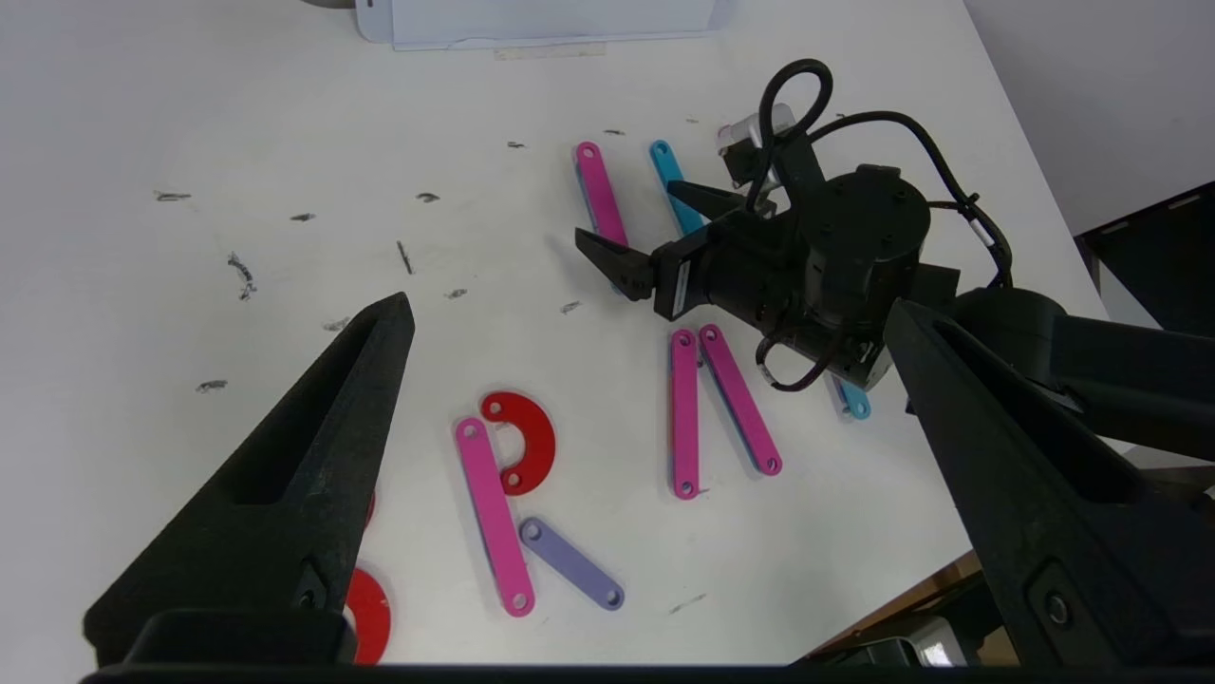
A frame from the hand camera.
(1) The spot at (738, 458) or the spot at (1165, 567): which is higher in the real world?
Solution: The spot at (1165, 567) is higher.
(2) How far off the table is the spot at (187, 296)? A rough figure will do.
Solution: Its height is 0 inches.
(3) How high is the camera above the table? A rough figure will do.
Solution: It's 17 inches up.
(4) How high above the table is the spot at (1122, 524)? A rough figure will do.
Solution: Its height is 15 inches.
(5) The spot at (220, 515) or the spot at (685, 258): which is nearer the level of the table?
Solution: It's the spot at (685, 258).
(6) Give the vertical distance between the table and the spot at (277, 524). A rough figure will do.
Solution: Its height is 13 inches.
